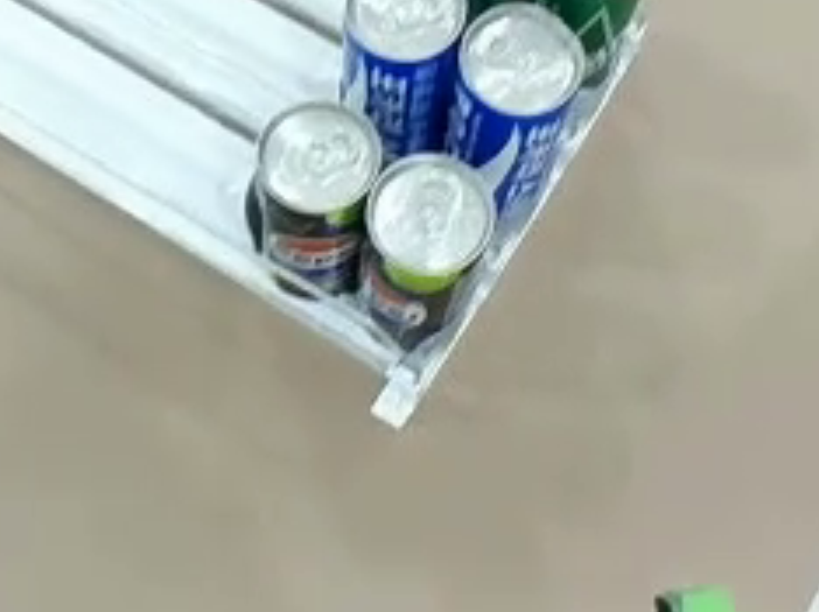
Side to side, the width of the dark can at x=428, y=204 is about 0.04 m.
